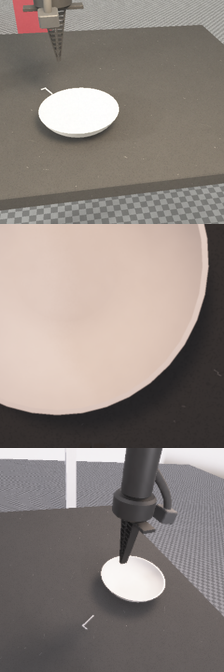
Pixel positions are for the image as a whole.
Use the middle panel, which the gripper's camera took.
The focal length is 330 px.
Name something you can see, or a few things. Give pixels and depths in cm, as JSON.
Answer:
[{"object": "bowl", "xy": [60, 307], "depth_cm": 21.3}]

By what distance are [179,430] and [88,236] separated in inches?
5.61

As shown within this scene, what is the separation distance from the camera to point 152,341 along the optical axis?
19.4 cm

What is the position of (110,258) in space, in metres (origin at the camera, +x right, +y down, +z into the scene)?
(-0.001, -0.048, 0.205)

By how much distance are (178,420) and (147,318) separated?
0.254 feet

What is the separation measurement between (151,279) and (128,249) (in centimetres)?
2.4

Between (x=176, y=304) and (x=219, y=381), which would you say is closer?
(x=176, y=304)

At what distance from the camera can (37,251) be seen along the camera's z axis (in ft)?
0.679

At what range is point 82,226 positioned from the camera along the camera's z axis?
0.665 feet

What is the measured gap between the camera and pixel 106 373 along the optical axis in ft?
0.657

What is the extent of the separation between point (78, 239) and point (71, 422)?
123 millimetres

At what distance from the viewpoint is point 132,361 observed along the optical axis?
0.645 ft

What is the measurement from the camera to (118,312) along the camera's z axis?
0.211 metres

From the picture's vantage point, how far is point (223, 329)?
8.40 inches

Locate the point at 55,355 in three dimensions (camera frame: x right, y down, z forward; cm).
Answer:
(-3.6, 1.2, 21.2)

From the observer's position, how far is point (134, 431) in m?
0.230
